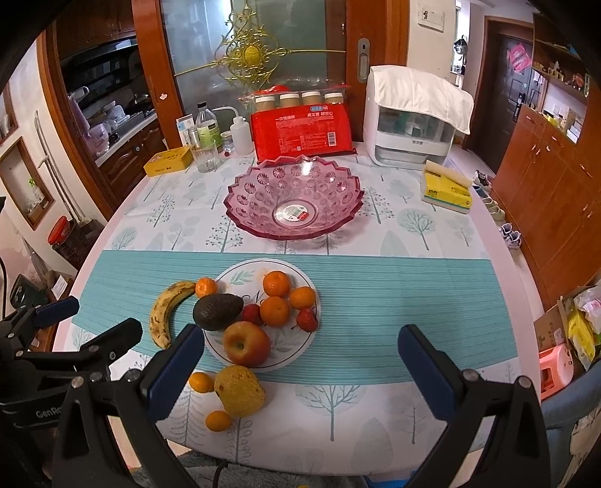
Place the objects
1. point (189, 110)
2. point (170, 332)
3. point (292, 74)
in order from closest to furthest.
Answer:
point (170, 332) < point (292, 74) < point (189, 110)

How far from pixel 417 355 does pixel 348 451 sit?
0.850ft

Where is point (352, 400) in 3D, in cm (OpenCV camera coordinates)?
(7.2, 20.0, 27.2)

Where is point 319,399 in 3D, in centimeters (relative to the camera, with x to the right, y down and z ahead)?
(2.5, 19.8, 27.7)

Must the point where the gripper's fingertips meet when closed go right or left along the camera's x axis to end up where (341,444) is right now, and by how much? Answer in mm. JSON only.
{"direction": "right", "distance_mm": 54}

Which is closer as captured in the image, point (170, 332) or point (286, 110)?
point (170, 332)

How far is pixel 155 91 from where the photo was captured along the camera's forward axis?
560 mm

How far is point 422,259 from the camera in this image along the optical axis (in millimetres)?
408

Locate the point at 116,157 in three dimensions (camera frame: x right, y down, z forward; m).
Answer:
(-1.284, -0.702, 1.090)

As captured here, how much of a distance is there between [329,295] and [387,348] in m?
0.13

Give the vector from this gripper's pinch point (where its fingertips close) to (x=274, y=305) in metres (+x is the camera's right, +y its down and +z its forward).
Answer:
(-0.041, 0.032, 0.201)

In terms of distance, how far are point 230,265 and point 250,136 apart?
0.47m

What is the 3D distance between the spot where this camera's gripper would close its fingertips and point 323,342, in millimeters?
221

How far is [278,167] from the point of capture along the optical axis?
1.722 feet

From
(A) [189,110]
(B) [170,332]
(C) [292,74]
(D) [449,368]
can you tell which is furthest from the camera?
(A) [189,110]

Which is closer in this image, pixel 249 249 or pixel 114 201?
pixel 249 249

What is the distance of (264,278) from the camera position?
14.32 inches

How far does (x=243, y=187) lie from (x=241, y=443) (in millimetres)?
486

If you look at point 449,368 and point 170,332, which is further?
point 170,332

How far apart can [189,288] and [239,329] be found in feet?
0.50

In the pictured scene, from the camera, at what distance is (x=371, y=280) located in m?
0.39

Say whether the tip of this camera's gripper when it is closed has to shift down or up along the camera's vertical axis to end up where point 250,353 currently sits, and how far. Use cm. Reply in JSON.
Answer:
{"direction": "down", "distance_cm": 8.7}

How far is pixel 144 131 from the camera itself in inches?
51.37

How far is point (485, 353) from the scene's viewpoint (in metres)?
0.28

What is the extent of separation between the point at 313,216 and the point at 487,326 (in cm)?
42.6

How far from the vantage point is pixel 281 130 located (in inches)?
21.99

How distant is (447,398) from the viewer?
2.35 inches
